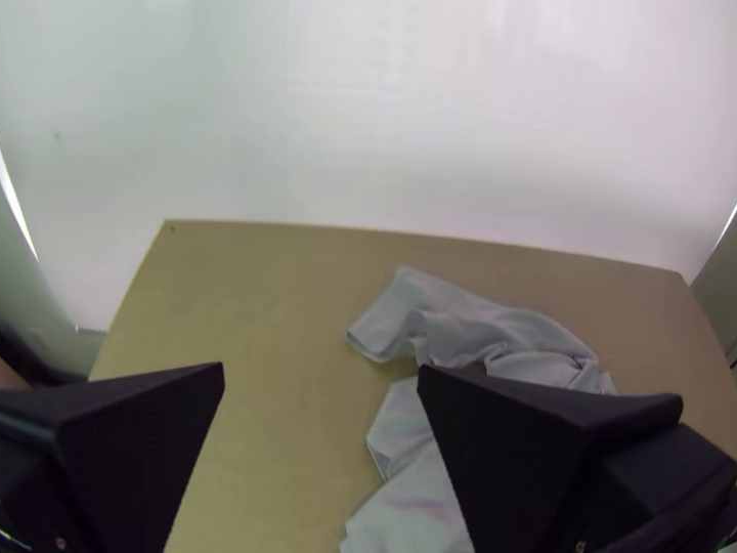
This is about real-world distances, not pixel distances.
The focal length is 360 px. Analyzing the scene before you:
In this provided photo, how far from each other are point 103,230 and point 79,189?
0.10 m

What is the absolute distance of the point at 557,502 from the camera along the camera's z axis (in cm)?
4.5

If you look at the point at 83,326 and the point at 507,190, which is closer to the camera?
the point at 507,190

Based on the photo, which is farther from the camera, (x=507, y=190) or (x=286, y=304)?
(x=507, y=190)

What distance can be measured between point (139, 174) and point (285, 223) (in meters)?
0.26

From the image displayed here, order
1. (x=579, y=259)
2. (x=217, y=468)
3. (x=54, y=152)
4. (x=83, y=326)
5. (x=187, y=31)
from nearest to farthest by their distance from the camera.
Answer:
(x=217, y=468)
(x=187, y=31)
(x=54, y=152)
(x=579, y=259)
(x=83, y=326)

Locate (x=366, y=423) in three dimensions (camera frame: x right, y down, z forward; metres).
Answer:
(0.001, 0.150, 0.340)

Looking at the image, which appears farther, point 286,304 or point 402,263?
point 402,263

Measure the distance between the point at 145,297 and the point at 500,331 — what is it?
0.47m

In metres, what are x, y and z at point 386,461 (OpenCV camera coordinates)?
(0.022, 0.180, 0.313)

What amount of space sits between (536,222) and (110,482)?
2.260 feet

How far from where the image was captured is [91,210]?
50.3cm

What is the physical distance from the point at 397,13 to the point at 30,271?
967 mm

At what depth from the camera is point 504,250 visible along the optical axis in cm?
58.5

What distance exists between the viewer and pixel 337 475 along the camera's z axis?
296 mm

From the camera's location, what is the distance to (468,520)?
72 millimetres

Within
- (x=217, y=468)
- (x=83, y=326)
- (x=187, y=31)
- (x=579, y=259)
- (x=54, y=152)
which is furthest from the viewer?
(x=83, y=326)

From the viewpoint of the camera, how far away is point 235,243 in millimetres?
500

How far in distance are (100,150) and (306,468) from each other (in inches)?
22.09

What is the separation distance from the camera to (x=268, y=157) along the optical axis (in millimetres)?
490

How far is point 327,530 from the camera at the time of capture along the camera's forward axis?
0.840ft

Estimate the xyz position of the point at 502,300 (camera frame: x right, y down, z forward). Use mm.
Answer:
(198, 35, 497)

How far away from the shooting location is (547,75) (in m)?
0.42
